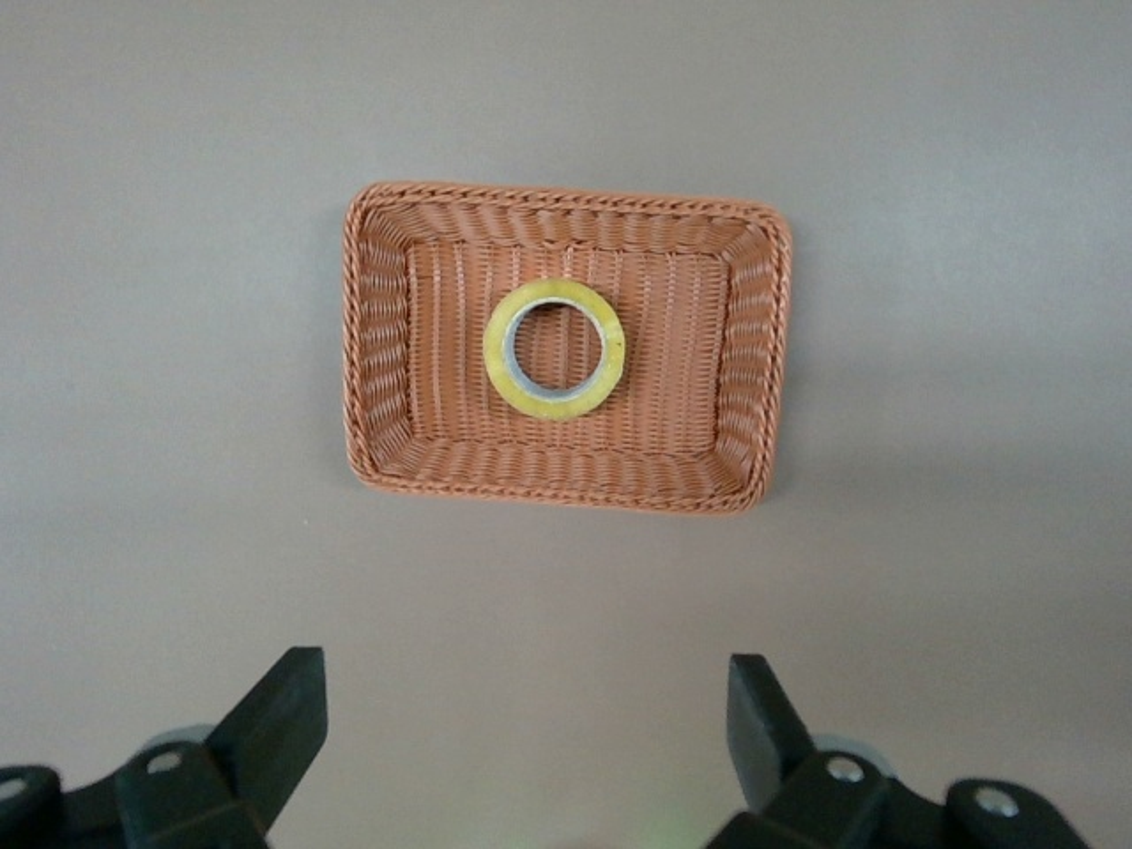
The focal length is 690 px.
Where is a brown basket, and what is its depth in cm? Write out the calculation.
Location: (694, 269)
Opposite edges: (345, 333), (781, 360)
Apparent span = √((781 − 345)² + (360 − 333)²) = 437 px
Real span ≈ 34.2 cm
Depth = focal length × real span ÷ apparent span = 690 × 34.2 ÷ 437 = 54.0 cm
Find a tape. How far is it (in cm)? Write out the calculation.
Location: (556, 405)
Opposite edges: (483, 350), (623, 350)
Apparent span = 623 − 483 = 140 px
Real span ≈ 11.1 cm
Depth = focal length × real span ÷ apparent span = 690 × 11.1 ÷ 140 = 54.7 cm
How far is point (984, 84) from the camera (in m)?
0.547
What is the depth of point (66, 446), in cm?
63.3
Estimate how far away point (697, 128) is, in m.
0.563
